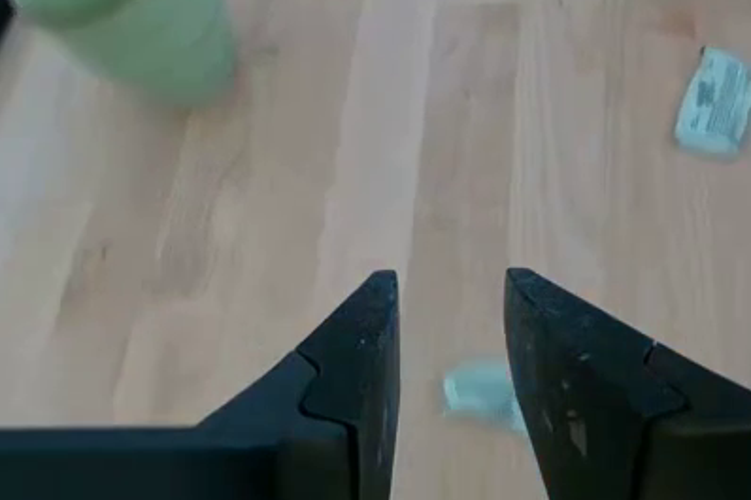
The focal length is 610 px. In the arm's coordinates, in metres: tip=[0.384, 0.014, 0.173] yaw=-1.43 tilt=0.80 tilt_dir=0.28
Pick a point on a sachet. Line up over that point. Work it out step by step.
Sachet: pixel (480, 391)
Going straight down, the gripper lands at: (473, 395)
Offset right in the image ≈ 0.003 m
Offset up in the image ≈ 0.001 m
Image right, in the arm's axes = (cos(yaw), sin(yaw)) = (cos(-1.43), sin(-1.43)) = (0.140, -0.990)
Image up, in the arm's axes = (-sin(yaw), cos(yaw)) = (0.990, 0.140)
Move = offset right × image right + offset up × image up = 0.003 × (0.140, -0.990) + 0.001 × (0.990, 0.140) = (0.001, -0.003) m
New position = tip + move = (0.384, 0.014) + (0.001, -0.003) = (0.385, 0.011) m
Distance to move = √(0.001² + (-0.003)²) = 0.003 m
Already lined up (within 0.02 m)? 0.003 < 0.02, so yes
